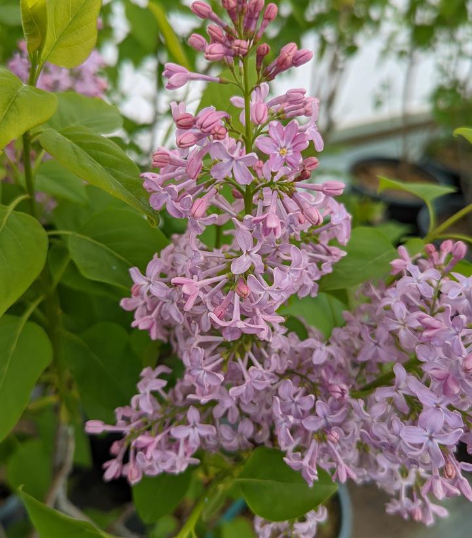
Prompt: In this picture, how far from the camera is the yellow-green young leaf near <57, 521>?
Response: 29.6 centimetres

Prompt: what is distance of the heart-shaped leaf near <281, 487> to the camera
Response: 31.3 centimetres

Prompt: What's the distance between the green stem near <248, 134> and the yellow-green young leaf near <57, 521>?
Response: 14.3 centimetres

